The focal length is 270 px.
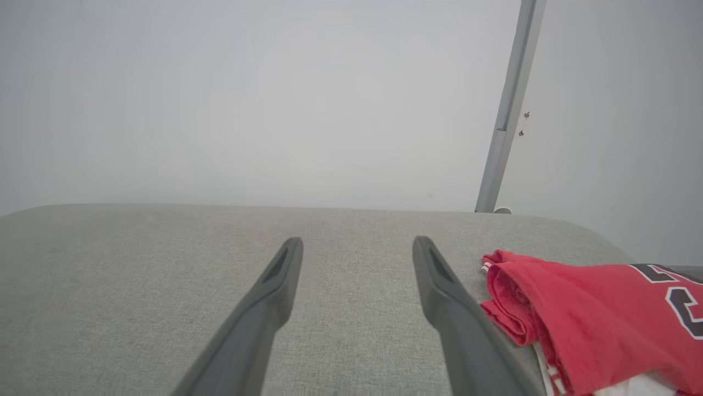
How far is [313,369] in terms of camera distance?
207mm

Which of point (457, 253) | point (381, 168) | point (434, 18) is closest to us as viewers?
point (457, 253)

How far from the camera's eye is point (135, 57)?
1.668 ft

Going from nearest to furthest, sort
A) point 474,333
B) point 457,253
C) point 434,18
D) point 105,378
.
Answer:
point 474,333 < point 105,378 < point 457,253 < point 434,18

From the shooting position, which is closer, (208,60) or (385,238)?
(385,238)

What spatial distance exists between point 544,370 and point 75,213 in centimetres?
72.4

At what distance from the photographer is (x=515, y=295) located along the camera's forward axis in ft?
0.779

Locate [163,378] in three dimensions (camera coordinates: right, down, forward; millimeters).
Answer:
(-145, 140, 204)

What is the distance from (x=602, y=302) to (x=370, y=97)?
452 mm

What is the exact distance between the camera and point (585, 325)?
0.187 meters

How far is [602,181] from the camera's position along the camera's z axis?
59.9 cm

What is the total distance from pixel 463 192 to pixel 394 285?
1.300 feet

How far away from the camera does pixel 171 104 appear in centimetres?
54.8

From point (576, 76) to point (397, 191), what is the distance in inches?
16.30

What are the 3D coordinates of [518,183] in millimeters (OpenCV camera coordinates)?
(390, -33, 618)

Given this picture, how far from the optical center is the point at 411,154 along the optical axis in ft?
1.872

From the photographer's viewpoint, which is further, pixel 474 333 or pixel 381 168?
pixel 381 168

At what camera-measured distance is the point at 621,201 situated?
0.617 m

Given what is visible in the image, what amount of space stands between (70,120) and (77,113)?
0.027 meters

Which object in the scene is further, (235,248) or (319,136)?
(319,136)

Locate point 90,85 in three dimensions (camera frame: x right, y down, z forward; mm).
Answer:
(-541, -236, 538)

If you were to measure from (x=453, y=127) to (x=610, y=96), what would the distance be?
322 mm

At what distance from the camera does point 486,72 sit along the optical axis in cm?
49.5
